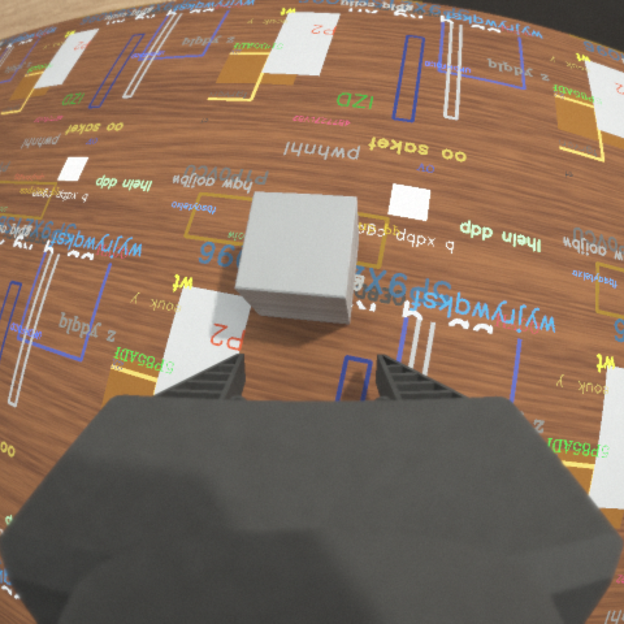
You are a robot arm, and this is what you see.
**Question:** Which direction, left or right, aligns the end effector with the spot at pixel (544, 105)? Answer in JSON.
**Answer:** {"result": "right"}

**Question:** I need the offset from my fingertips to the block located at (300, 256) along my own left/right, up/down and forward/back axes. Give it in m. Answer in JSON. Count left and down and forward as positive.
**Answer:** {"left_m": 0.003, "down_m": -0.040, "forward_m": 0.000}

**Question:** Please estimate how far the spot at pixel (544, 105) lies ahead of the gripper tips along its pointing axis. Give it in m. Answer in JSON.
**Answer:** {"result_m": 0.073}

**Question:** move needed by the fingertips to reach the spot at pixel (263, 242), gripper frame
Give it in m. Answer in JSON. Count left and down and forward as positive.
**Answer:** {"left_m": 0.016, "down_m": -0.045, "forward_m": 0.005}

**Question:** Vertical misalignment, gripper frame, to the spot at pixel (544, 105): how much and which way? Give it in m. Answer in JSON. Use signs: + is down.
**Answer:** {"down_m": -0.116}

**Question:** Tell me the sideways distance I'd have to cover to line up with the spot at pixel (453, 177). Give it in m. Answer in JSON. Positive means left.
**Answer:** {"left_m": -0.066}

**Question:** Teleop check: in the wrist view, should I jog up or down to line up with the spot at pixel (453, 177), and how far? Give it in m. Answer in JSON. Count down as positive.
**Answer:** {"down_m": -0.070}

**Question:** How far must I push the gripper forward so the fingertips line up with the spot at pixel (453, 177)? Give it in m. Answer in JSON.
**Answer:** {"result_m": 0.054}

